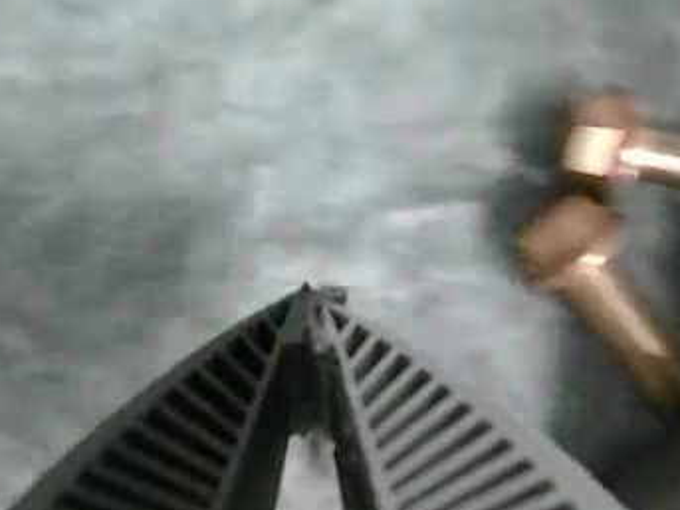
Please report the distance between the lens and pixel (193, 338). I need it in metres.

Around 0.155 m

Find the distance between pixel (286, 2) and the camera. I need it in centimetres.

Around 15.7 cm

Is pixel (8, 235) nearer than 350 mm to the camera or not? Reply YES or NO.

YES

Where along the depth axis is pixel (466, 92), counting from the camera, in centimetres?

Around 15.8 cm

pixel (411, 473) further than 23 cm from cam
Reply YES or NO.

NO

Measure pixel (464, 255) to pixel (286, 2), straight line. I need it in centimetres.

Around 5.5 cm

